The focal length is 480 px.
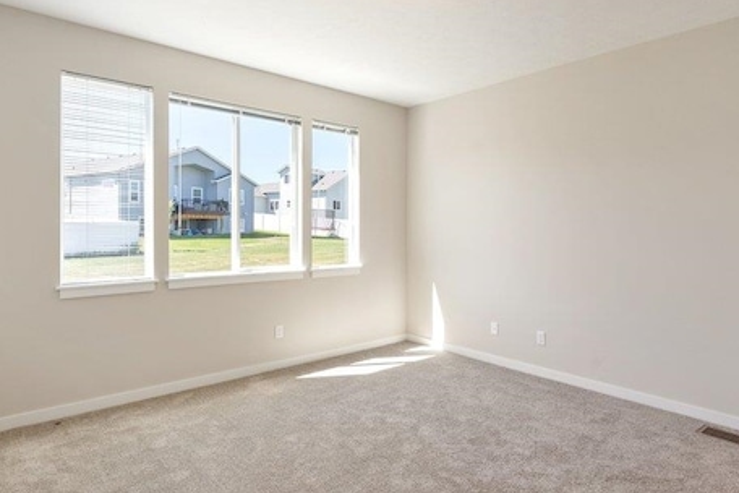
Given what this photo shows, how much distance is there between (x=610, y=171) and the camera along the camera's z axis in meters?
3.72

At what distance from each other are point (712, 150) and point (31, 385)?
488cm

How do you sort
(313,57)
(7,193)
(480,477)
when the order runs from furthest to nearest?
(313,57)
(7,193)
(480,477)

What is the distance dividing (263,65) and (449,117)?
197cm

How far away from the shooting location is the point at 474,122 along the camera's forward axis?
479 centimetres

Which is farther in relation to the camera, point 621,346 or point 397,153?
point 397,153

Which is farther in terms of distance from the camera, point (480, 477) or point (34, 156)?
point (34, 156)

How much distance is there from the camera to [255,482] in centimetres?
259

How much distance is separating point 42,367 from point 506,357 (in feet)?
12.1

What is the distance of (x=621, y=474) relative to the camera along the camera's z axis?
2.53m

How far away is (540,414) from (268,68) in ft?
11.9

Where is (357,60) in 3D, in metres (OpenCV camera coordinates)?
(-0.09, -1.57, 4.03)

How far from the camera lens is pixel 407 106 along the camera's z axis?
5.48m

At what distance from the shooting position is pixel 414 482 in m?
2.53

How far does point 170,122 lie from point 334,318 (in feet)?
7.81

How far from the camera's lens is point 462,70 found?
4203 mm

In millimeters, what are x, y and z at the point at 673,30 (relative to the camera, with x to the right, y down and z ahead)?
(2155, -1531, 3208)

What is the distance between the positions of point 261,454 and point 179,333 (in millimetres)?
1516

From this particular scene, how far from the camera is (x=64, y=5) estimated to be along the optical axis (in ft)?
10.5

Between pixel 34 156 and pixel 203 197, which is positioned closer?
pixel 34 156

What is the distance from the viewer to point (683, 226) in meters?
3.31

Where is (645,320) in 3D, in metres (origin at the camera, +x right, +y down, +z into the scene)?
(2.11, 0.56, 3.54)

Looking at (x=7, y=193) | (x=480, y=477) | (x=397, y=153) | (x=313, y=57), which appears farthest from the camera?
(x=397, y=153)
